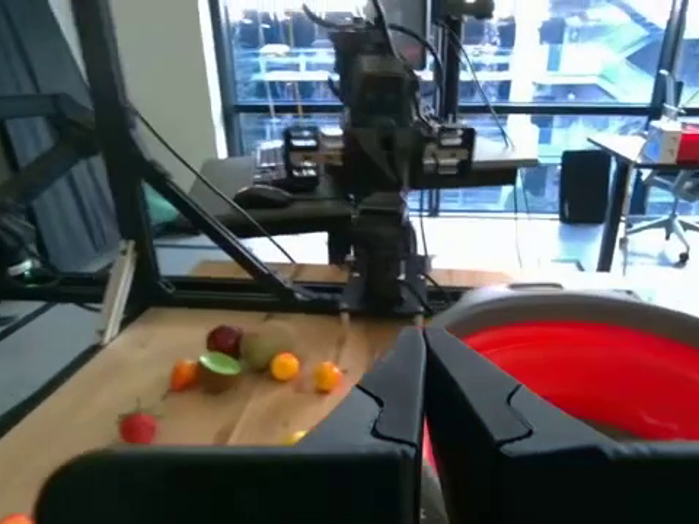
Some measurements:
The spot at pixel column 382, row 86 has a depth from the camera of 43.2 centimeters.
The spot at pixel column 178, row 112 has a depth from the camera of 350.8 centimeters.
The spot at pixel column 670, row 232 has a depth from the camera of 307.0 centimeters.
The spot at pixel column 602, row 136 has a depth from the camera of 268.9 centimeters.
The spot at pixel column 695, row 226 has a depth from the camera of 304.8 centimeters.
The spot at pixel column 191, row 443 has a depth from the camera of 47.8 centimeters.
